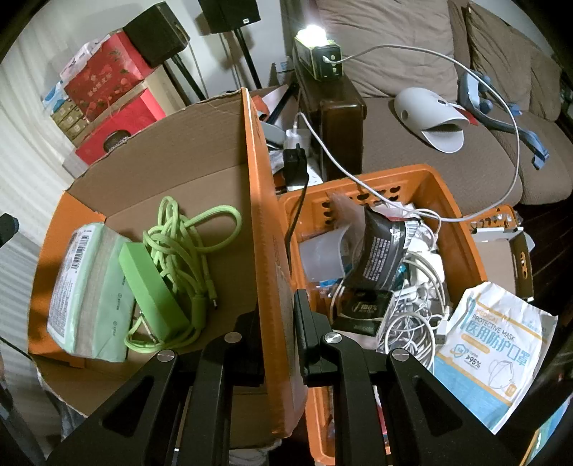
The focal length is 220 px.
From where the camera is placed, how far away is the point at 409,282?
0.828 feet

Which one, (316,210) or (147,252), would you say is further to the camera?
(316,210)

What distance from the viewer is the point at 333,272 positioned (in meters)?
0.258

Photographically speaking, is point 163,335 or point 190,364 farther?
point 163,335

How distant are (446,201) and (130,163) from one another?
410 mm

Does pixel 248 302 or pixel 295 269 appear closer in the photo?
pixel 248 302

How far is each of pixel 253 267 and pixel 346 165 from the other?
0.299m

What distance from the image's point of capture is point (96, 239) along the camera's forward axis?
0.152 meters

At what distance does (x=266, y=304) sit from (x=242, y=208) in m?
0.153

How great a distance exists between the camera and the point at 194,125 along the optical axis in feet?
0.638

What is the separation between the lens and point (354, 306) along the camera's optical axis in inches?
9.10

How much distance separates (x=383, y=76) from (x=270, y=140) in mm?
428

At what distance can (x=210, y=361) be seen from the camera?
0.065m

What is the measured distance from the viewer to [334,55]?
0.963 feet

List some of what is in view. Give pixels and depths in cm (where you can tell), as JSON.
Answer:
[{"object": "cardboard box", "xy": [258, 201], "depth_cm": 9.8}, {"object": "green block", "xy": [152, 290], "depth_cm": 15.7}, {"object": "wipes pack", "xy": [86, 283]}, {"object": "green cable", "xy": [183, 247]}]

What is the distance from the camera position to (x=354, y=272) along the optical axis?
0.255 meters

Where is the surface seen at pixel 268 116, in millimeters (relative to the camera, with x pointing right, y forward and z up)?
(-36, 570, 352)

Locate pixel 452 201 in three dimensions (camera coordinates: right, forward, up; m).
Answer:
(0.230, 0.228, 0.050)
